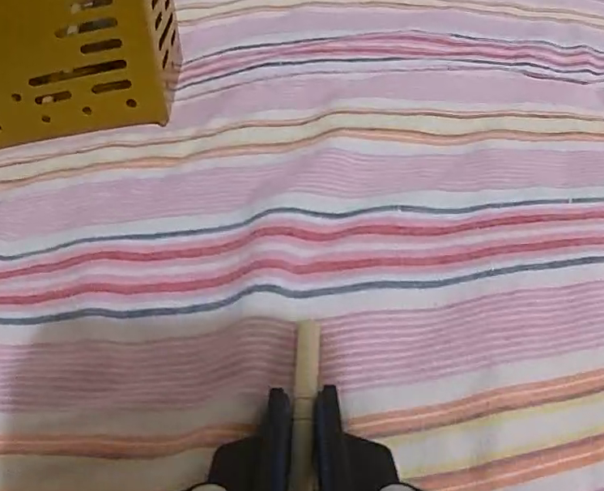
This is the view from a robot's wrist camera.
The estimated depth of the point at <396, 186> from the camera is 7.2 inches.
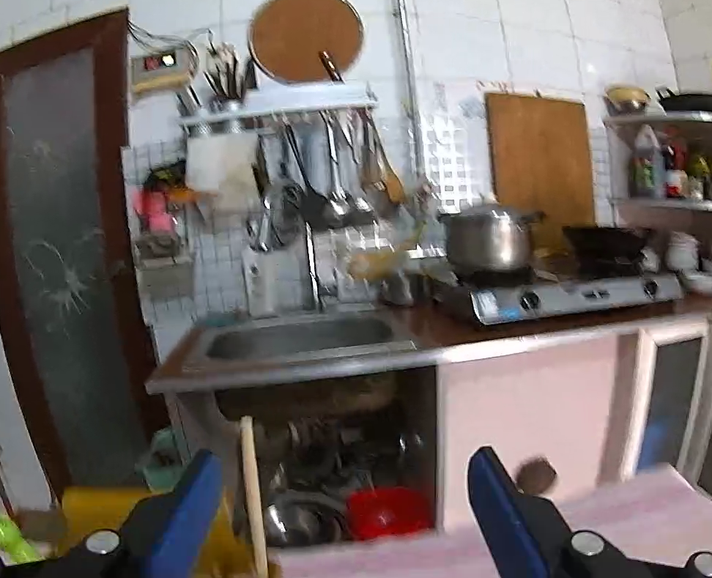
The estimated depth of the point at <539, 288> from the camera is 41.2 inches.
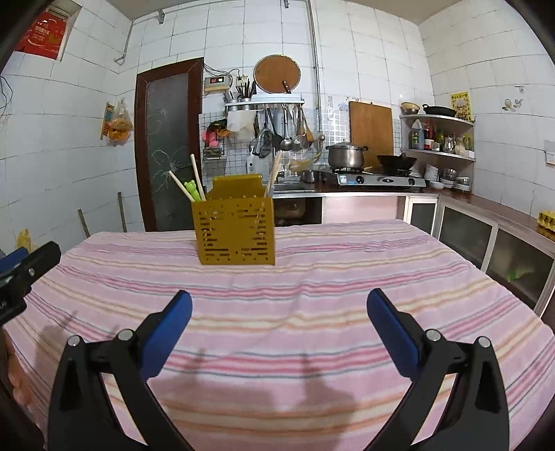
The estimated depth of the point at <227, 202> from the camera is 14.7 inches.
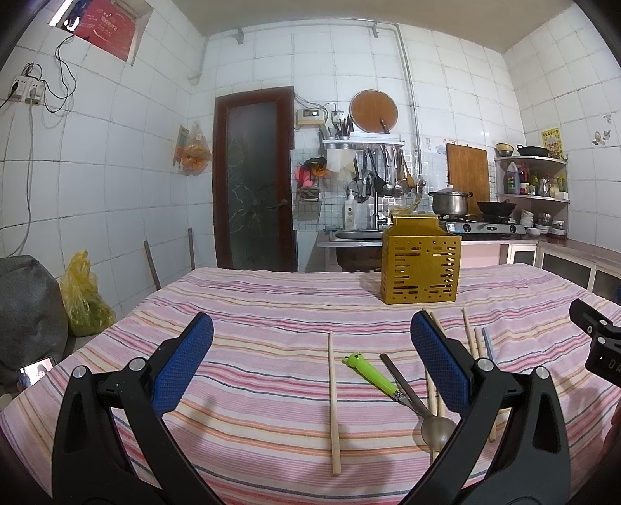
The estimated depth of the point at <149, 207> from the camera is 51.2 inches.
